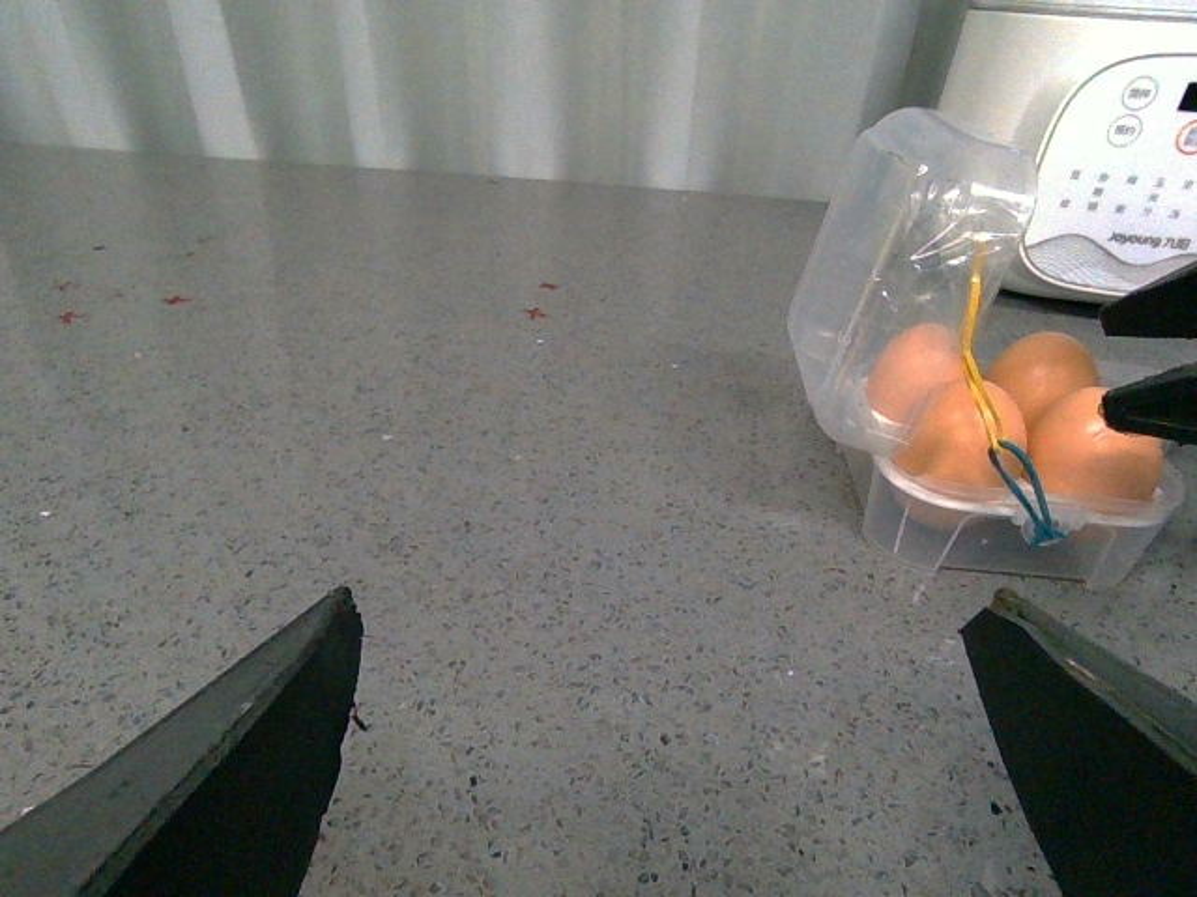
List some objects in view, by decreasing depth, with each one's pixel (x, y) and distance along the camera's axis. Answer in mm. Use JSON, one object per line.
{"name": "white Joyoung appliance", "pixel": [1104, 94], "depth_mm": 412}
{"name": "brown egg", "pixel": [1038, 370], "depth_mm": 275}
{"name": "brown egg", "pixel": [883, 408], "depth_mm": 242}
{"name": "brown egg", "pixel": [949, 443], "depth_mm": 241}
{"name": "brown egg", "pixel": [1072, 451], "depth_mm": 240}
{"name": "yellow and blue string", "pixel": [1044, 531], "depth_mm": 236}
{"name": "clear plastic container", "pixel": [896, 249], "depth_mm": 203}

